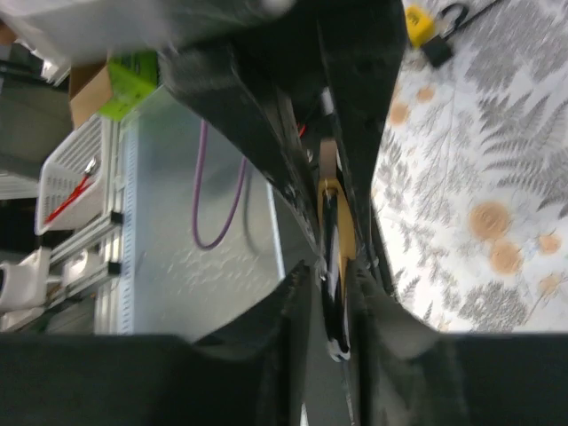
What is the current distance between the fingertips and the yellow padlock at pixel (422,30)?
about 40.6 cm

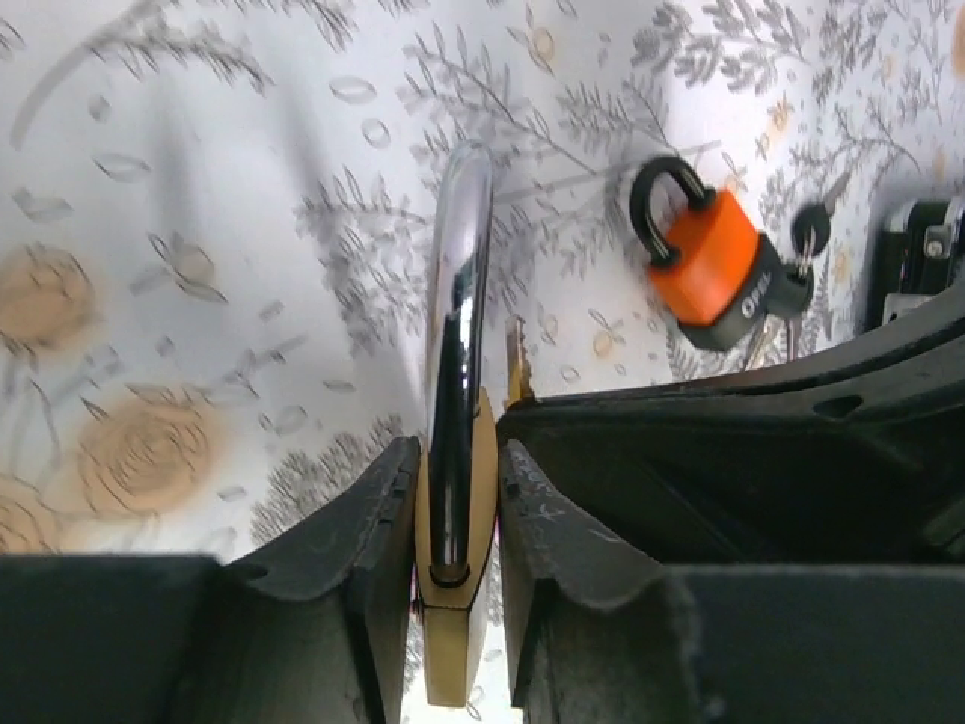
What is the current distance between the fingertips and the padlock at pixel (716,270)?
about 12.7 cm

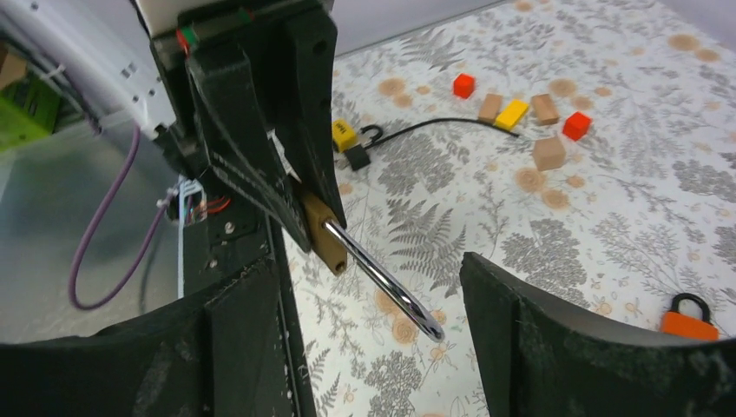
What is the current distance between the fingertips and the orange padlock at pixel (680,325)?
about 37.4 cm

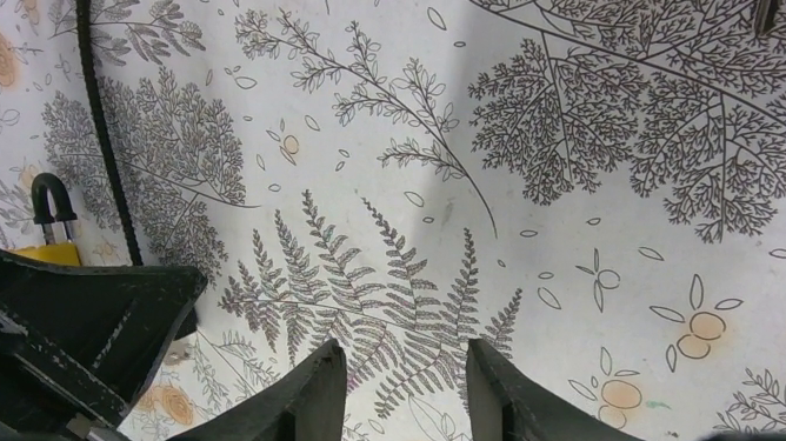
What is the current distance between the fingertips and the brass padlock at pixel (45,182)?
about 25.6 cm

